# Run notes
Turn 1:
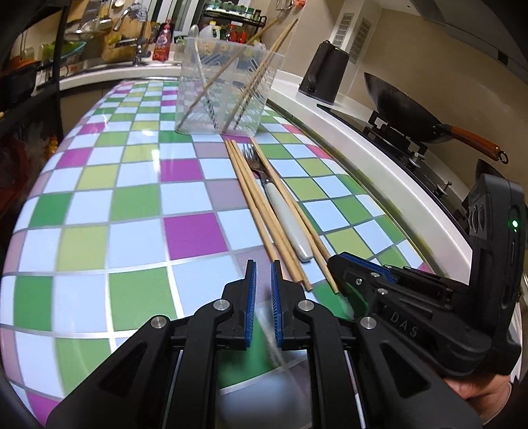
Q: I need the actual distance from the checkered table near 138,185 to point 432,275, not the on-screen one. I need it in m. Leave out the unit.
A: 0.291
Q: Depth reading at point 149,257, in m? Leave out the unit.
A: 0.132
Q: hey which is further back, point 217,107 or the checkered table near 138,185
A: point 217,107
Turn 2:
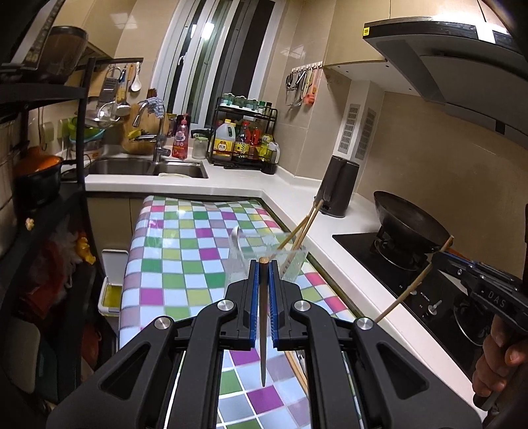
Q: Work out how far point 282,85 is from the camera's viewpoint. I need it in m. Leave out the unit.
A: 1.222
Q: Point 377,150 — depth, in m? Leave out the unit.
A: 0.977
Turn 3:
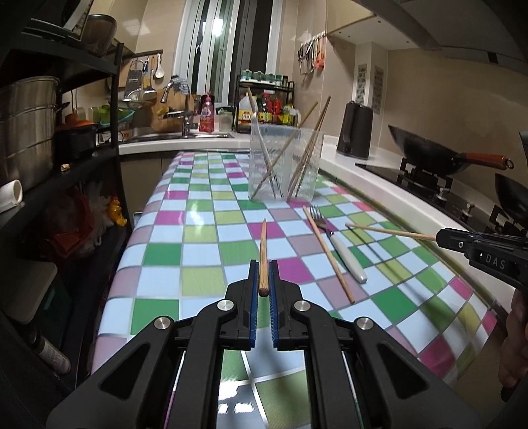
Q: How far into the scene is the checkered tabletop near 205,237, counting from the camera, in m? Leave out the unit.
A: 0.283
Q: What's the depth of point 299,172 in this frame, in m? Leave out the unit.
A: 0.411
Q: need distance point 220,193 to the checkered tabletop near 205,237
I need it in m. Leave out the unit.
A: 0.167
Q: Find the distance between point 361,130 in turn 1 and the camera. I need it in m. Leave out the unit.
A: 0.433
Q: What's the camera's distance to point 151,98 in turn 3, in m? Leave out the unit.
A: 1.038
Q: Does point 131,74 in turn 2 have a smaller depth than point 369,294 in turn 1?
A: nope
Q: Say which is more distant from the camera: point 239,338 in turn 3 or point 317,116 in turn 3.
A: point 317,116 in turn 3
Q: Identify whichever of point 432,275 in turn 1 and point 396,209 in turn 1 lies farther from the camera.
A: point 396,209 in turn 1
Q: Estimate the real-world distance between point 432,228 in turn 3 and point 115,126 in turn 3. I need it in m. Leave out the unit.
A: 1.104
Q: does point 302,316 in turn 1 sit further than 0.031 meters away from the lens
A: yep
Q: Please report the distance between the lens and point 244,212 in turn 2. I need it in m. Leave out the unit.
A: 0.771
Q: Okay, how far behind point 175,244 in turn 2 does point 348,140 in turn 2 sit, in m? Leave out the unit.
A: 0.502
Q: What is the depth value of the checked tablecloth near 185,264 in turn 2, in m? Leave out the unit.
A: 0.458
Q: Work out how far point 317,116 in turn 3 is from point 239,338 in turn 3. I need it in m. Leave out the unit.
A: 1.200
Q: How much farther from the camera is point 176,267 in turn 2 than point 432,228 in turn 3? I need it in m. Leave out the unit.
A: 0.151
